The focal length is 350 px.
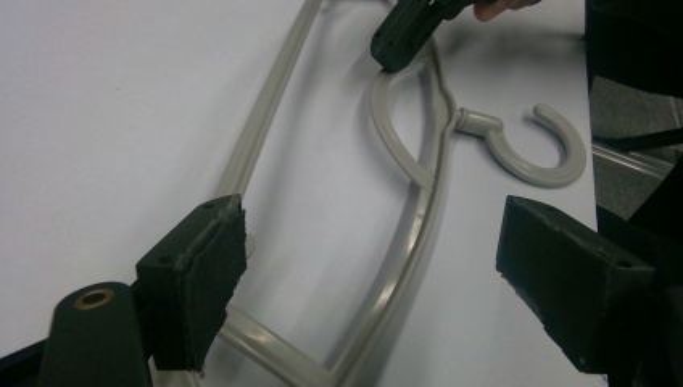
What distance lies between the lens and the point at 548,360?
14.8 centimetres

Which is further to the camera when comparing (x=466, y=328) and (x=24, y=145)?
(x=24, y=145)

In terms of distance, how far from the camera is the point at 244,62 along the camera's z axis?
0.765 feet

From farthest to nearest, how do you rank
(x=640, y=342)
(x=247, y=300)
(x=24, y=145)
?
(x=24, y=145) > (x=247, y=300) > (x=640, y=342)

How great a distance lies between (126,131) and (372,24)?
0.198m

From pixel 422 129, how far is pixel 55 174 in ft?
0.649

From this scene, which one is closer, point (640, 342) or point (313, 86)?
point (640, 342)

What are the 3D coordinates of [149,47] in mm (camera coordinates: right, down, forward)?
(-127, -97, 230)

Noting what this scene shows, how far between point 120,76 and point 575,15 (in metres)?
0.396

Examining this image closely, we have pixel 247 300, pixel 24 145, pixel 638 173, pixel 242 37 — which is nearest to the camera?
pixel 247 300

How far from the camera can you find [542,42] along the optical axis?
299 mm

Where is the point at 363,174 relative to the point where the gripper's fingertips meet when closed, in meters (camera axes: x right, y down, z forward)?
(0.002, -0.018, 0.078)

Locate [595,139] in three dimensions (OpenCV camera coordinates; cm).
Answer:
(99.1, -21.3, 135.6)

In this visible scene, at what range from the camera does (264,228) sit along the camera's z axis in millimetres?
166

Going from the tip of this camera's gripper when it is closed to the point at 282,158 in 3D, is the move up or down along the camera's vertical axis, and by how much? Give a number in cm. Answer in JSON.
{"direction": "up", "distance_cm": 2.7}

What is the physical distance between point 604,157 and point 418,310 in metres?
1.512

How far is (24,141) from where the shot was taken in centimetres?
17.6

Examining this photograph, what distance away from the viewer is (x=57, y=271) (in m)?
0.142

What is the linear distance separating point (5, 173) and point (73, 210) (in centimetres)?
4.1

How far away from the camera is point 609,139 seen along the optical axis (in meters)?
1.365

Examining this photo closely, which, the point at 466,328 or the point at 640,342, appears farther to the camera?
the point at 466,328

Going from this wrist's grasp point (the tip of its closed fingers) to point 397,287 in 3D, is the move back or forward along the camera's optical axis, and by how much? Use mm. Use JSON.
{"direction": "forward", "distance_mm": 43}

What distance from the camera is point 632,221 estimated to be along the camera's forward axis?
1.322ft

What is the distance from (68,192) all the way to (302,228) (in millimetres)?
111

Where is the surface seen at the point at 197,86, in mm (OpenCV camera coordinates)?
(-89, -66, 214)

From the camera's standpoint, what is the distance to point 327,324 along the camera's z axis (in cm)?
14.5

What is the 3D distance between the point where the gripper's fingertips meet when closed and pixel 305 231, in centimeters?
6.2
